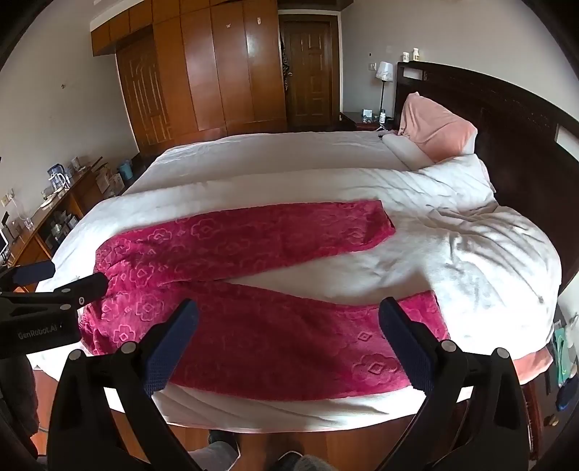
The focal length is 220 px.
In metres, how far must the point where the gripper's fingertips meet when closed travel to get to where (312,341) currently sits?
0.304

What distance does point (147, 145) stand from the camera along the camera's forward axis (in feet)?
10.225

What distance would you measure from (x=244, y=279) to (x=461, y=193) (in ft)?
2.620

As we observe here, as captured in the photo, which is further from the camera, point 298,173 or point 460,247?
point 298,173

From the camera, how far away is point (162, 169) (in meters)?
1.319

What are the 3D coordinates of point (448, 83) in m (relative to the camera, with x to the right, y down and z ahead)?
(0.958, -0.905, 0.815)

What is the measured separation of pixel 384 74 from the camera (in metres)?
1.350

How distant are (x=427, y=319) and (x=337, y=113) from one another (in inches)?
142.67

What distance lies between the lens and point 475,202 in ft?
1.937

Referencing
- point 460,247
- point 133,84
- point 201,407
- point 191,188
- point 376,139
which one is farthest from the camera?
point 133,84

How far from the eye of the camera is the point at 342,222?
1.912ft

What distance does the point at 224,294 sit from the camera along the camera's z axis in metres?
0.464

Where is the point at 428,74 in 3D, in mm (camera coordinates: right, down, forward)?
(953, -1081, 967)

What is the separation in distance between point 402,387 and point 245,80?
9.888ft

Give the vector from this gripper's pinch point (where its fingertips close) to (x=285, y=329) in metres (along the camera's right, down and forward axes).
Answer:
(-0.006, 0.146, 0.271)

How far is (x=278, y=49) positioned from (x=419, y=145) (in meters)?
2.071

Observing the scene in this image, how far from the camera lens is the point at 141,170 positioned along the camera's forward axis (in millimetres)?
2968

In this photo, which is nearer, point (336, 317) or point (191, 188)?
point (336, 317)

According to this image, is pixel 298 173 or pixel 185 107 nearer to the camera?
pixel 298 173

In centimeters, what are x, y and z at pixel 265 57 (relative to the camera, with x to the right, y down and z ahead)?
(-26.9, -213.2, 202.4)

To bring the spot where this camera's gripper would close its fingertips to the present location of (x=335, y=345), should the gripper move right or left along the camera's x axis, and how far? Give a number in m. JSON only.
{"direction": "right", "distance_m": 0.089}

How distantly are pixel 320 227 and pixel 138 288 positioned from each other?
0.509m

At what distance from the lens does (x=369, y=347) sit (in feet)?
1.182

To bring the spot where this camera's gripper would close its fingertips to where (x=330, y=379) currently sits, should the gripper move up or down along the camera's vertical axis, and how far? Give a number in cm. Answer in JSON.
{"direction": "down", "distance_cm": 22.2}

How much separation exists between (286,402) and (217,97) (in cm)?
305.0

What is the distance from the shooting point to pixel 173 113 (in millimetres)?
2466

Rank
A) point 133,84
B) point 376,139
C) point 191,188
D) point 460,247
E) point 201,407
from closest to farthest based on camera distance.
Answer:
point 201,407, point 460,247, point 191,188, point 376,139, point 133,84
